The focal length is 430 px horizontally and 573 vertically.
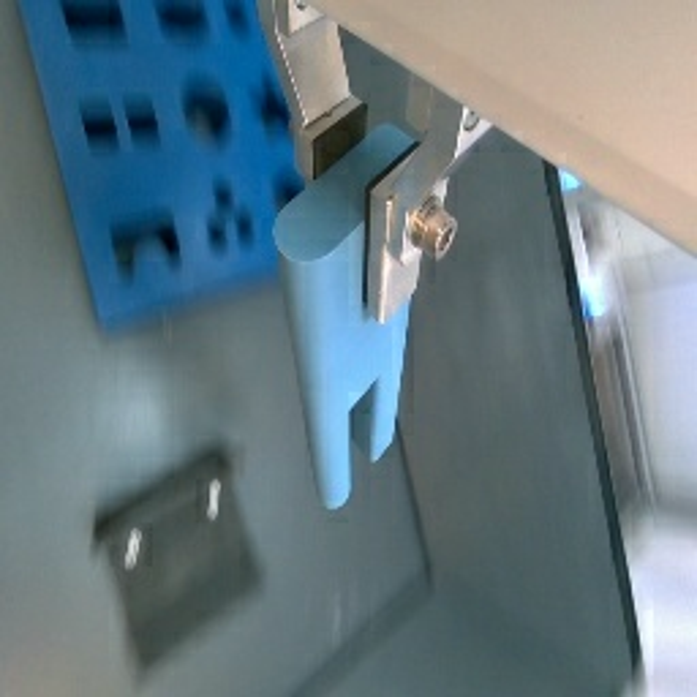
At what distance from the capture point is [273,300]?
0.458 meters

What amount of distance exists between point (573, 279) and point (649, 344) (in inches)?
19.25

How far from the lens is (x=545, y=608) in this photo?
0.505 metres

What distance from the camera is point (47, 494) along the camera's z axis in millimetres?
351

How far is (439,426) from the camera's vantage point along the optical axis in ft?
1.681

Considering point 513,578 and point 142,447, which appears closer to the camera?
point 142,447

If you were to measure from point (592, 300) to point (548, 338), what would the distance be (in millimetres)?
240

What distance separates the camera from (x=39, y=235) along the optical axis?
35.5cm

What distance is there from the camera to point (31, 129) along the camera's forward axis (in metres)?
0.354

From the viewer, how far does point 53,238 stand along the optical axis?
1.180 ft

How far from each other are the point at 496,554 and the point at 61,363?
489 mm

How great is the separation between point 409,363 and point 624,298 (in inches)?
19.06

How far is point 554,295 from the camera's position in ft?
1.485

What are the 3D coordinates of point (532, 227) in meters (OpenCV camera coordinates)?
(0.204, -0.096, 0.449)

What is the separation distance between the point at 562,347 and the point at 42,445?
19.83 inches

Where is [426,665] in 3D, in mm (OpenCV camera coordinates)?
(98, 275, 486)

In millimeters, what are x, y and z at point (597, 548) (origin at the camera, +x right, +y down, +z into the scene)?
(291, 171, 477)

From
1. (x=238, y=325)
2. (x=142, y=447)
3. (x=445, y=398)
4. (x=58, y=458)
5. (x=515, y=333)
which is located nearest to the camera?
(x=58, y=458)

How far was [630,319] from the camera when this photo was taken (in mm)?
786

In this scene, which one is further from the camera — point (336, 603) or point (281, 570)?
point (336, 603)

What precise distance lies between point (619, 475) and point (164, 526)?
2.859 ft

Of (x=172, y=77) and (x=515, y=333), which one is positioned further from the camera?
(x=515, y=333)

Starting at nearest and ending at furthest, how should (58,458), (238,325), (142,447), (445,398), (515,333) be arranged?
1. (58,458)
2. (142,447)
3. (238,325)
4. (515,333)
5. (445,398)
